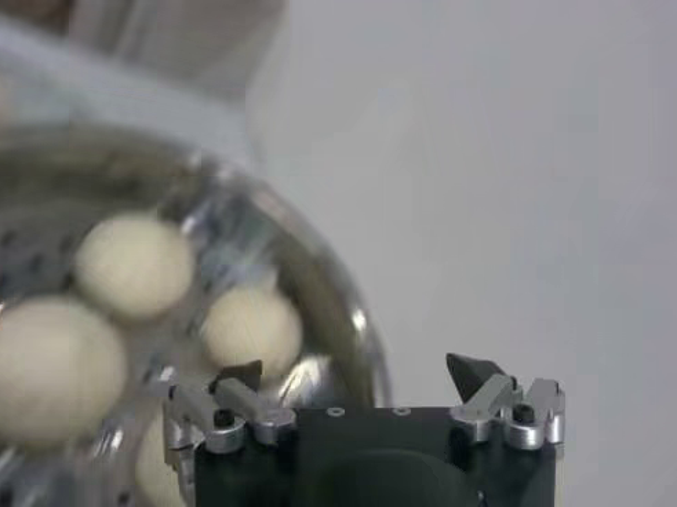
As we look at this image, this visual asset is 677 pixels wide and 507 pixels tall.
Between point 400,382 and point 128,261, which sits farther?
point 400,382

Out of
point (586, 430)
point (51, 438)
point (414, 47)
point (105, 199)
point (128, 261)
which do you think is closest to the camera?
point (51, 438)

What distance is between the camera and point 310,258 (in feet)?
1.227

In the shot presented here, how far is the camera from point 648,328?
0.369 m

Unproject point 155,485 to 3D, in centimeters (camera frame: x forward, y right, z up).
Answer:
(25.9, -10.6, -13.5)

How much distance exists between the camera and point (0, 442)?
8.76 inches

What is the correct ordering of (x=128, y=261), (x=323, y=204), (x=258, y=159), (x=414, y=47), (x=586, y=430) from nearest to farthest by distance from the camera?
(x=128, y=261), (x=586, y=430), (x=414, y=47), (x=323, y=204), (x=258, y=159)

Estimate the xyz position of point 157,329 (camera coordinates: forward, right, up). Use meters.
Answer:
(0.319, -0.128, -0.054)

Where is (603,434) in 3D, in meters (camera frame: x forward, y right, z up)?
(0.379, 0.224, -0.153)

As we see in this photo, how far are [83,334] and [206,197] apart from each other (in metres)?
0.163

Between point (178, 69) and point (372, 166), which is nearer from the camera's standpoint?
point (372, 166)

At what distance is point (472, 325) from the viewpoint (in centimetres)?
48.7

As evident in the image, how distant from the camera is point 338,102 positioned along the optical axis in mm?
687

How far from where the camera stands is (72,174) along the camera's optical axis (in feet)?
1.041

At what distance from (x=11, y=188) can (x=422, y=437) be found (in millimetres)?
293

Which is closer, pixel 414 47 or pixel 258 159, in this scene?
pixel 414 47

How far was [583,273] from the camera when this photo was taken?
1.348 feet

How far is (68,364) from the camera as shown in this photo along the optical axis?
0.222 m

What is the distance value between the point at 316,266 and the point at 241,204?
0.079 metres

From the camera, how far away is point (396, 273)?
22.33 inches

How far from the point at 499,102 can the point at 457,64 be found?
0.085m

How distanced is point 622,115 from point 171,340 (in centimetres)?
42.8

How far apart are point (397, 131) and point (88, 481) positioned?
1.653ft
